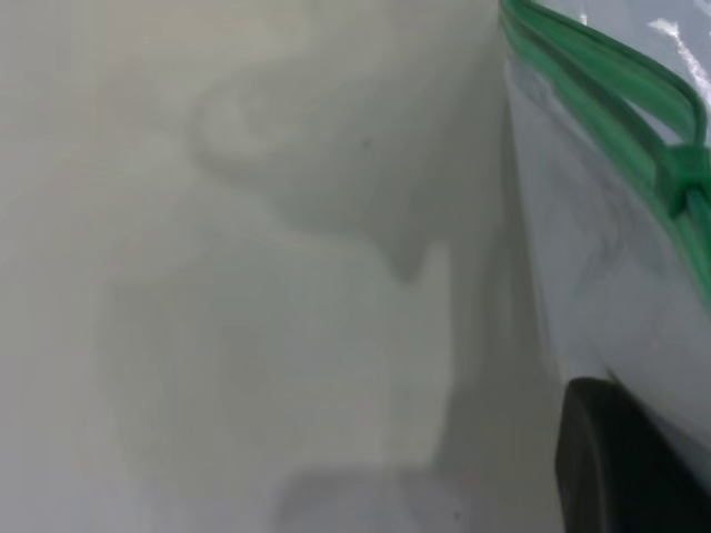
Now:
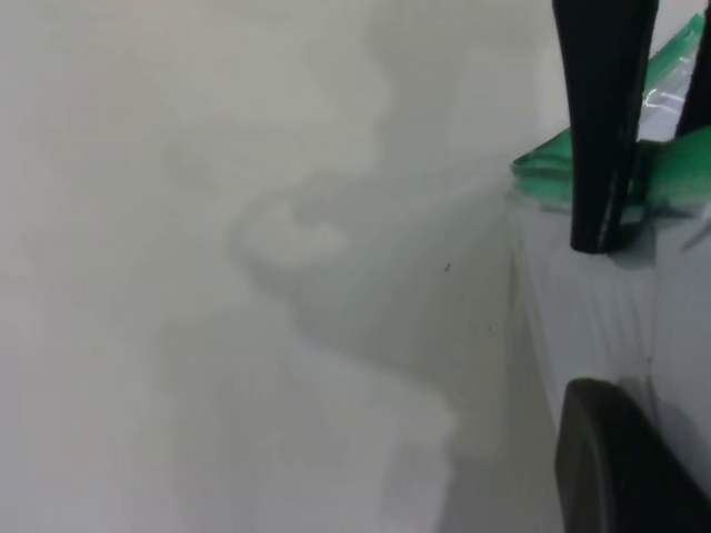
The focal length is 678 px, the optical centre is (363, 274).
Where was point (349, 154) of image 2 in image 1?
[254, 50]
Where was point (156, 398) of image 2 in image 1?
[84, 314]
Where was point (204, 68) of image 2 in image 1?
out of view
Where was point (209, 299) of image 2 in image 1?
[125, 212]
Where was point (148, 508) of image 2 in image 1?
[90, 419]
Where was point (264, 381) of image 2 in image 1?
[192, 286]
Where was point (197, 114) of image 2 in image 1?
[89, 23]
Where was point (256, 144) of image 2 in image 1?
[155, 49]
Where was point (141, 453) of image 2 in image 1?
[76, 369]
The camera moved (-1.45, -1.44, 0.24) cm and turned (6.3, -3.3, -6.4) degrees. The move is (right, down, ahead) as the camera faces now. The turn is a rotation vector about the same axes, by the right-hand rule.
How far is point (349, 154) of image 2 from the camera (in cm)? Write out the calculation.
Same point in image 1: (254, 50)
Lens distortion: small
With the camera's turn undone = (254, 50) rotated by (-6.3, 3.3, 6.4) degrees = (317, 123)
Shift in x = 317 - 349 = -32 px
Pixels from centre = 317 - 363 = -46 px
Depth = (focal length * move right - pixels from centre * move ahead) / shift = (678 * (-1.45) - (-46) * 0.24) / (-32) = (-983.1 - (-11.04)) / (-32) = -972.06 / (-32) = 30.4 cm
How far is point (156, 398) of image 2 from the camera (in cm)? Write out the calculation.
Same point in image 1: (84, 314)
Lens distortion: small
With the camera's turn undone = (84, 314) rotated by (-6.3, 3.3, 6.4) degrees = (119, 359)
Shift in y = 359 - 398 = -39 px
Pixels from centre = 359 - 274 = 85 px
Depth = (focal length * move down - pixels from centre * move ahead) / shift = (678 * (-1.44) - 85 * 0.24) / (-39) = (-976.32 - 20.4) / (-39) = -996.72 / (-39) = 25.6 cm
